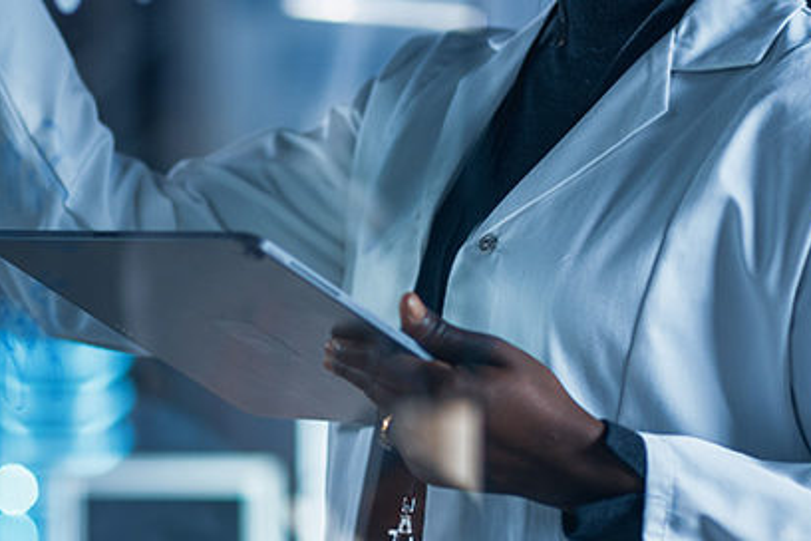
- Depth to the lab coat lapel at [597, 132], please. (in mm) Roughly is fine. Spell it out.
- nine hundred twenty-five millimetres
